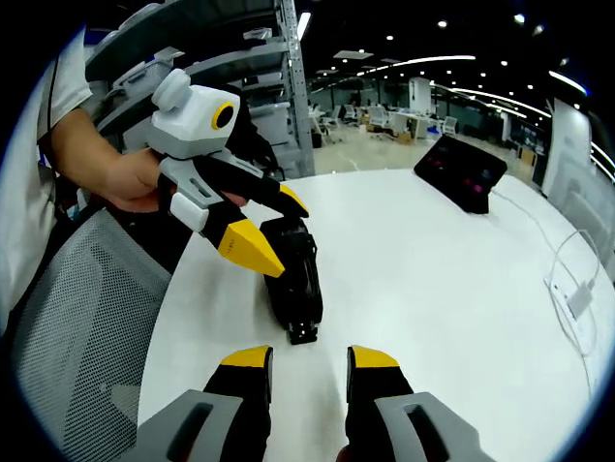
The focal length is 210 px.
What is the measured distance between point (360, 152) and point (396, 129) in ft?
4.50

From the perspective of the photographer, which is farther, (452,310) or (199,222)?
(452,310)

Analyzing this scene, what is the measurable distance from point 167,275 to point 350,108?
5.47 m

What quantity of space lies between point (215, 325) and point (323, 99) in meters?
5.74

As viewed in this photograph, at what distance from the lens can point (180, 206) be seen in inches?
4.82

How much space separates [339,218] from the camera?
12.92 inches

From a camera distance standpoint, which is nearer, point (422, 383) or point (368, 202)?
point (422, 383)

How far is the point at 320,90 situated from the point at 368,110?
56.96 inches

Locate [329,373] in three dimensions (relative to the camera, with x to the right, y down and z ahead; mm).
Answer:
(19, 119, 142)

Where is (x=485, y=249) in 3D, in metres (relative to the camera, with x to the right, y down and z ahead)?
(0.279, 0.022, 0.230)

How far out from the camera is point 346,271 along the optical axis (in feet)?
0.77

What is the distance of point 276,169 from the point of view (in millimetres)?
948

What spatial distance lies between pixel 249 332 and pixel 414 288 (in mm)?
184

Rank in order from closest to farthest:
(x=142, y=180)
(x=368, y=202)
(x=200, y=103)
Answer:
(x=200, y=103) → (x=142, y=180) → (x=368, y=202)

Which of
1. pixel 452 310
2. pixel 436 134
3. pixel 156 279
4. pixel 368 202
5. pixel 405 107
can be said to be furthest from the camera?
pixel 405 107

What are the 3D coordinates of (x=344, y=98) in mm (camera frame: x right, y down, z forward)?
(958, -3569, 4590)

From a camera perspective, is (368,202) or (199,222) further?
(368,202)

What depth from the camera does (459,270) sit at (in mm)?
209

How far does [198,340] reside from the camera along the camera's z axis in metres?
0.17

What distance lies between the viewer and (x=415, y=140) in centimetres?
341.0

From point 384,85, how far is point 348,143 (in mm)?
2724

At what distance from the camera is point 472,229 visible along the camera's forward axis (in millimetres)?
273

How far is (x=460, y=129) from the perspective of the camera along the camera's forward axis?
3645 millimetres
